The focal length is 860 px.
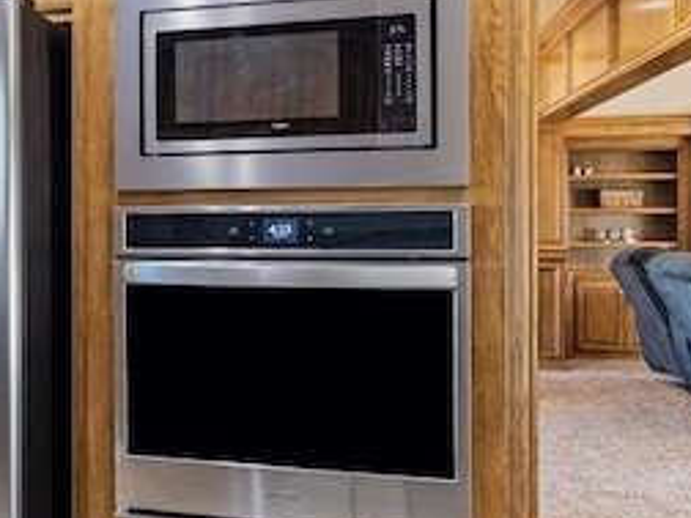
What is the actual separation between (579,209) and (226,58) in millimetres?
7633

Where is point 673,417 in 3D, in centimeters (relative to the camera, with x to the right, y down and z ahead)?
(200, 100, 624)

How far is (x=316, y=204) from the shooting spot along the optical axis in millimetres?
1866

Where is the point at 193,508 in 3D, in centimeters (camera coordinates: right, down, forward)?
(-34, 55, 190)

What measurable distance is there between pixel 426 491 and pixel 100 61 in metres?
1.16

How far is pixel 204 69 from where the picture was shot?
6.15 ft

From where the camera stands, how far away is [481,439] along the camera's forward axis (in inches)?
73.9

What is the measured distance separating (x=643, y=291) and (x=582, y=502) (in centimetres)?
288

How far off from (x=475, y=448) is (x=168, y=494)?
659 mm

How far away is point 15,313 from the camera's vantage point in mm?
1766

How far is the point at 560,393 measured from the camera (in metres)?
7.00

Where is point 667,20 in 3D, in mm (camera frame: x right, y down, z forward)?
(1396, -1093, 4308)

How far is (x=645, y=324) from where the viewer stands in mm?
7275

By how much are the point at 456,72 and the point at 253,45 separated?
43 centimetres

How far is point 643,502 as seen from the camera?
436 centimetres

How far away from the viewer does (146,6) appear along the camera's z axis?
186cm

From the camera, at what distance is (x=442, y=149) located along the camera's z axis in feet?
6.04

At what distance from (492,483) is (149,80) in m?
1.11
